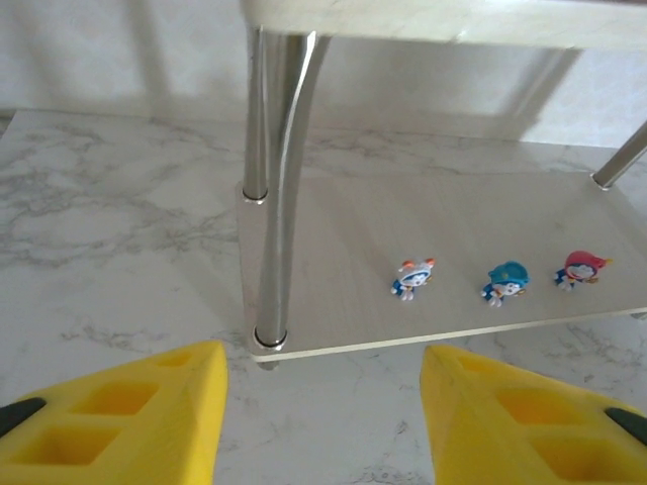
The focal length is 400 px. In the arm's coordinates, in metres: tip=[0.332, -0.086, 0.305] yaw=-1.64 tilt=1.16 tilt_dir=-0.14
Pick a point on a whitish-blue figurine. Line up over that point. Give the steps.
Whitish-blue figurine: pixel (509, 278)
Where the gripper would land: (267, 484)
Offset right in the picture ≈ 0.197 m
Offset up in the picture ≈ 0.157 m
Picture right, in the arm's axes = (cos(yaw), sin(yaw)) = (cos(-1.64), sin(-1.64)) = (-0.069, -0.998)
Picture up, in the arm's axes = (-sin(yaw), cos(yaw)) = (0.998, -0.069)
Move = offset right * picture right + offset up * picture up = 0.197 * (-0.069, -0.998) + 0.157 * (0.998, -0.069) = (0.143, -0.207) m
Target = tip + move = (0.332, -0.086) + (0.143, -0.207) = (0.475, -0.293) m
Distance to move = sqrt(0.143^2 + (-0.207)^2) = 0.252 m
Lined up already (within 0.02 m)? 0.252 >= 0.02, so no
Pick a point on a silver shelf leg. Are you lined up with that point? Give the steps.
Silver shelf leg: pixel (286, 61)
Where the gripper would land: (267, 484)
Offset right in the picture ≈ -0.018 m, after correcting for the viewing angle (in raw pixels, the point is right of the landing spot)
Offset up in the picture ≈ 0.089 m
Picture right, in the arm's axes = (cos(yaw), sin(yaw)) = (cos(-1.64), sin(-1.64)) = (-0.069, -0.998)
Picture up, in the arm's axes = (-sin(yaw), cos(yaw)) = (0.998, -0.069)
Move = offset right * picture right + offset up * picture up = -0.018 * (-0.069, -0.998) + 0.089 * (0.998, -0.069) = (0.090, 0.012) m
Target = tip + move = (0.332, -0.086) + (0.090, 0.012) = (0.422, -0.074) m
Distance to move = sqrt(0.090^2 + 0.012^2) = 0.091 m
Lined up (within 0.02 m)? 0.091 >= 0.02, so no
